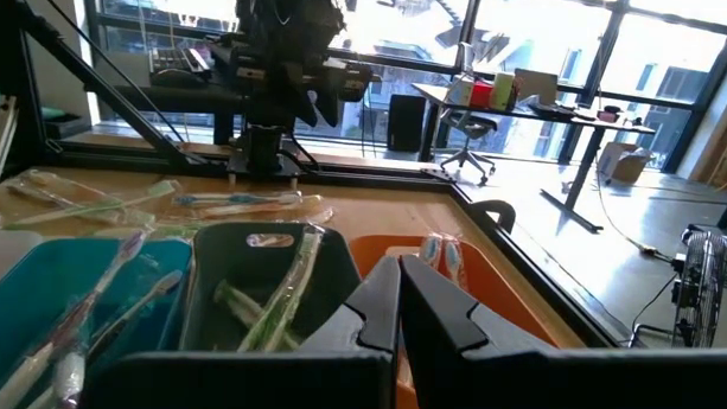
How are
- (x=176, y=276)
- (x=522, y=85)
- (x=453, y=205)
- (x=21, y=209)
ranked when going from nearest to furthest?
(x=176, y=276) → (x=21, y=209) → (x=453, y=205) → (x=522, y=85)

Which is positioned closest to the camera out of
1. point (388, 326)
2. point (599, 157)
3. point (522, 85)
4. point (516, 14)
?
point (388, 326)

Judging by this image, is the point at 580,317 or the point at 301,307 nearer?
the point at 301,307

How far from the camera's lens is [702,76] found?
157.16 inches

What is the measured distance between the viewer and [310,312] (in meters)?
0.38

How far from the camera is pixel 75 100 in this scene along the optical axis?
305.7cm

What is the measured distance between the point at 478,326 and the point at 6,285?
1.213 feet

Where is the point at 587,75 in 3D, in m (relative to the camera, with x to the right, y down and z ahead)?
(2.251, -1.298, 3.808)

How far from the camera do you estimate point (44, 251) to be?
0.34 metres

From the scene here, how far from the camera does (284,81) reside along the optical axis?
1.522 feet

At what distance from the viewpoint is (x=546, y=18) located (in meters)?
3.53

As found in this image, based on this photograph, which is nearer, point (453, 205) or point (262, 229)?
point (262, 229)

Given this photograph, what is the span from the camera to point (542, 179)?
3.81m

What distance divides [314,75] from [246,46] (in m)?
0.09

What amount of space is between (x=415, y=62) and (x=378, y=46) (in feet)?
1.22

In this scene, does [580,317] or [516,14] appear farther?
[516,14]

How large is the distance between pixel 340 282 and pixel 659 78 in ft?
16.24

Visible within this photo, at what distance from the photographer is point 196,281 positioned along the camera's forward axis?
349 millimetres

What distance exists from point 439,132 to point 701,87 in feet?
9.72

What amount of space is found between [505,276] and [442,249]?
174 mm

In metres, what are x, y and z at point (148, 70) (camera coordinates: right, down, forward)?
(-0.594, -0.371, 1.061)

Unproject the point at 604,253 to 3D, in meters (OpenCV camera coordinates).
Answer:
(1.643, 0.332, 2.594)

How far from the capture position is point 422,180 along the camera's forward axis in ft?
2.55
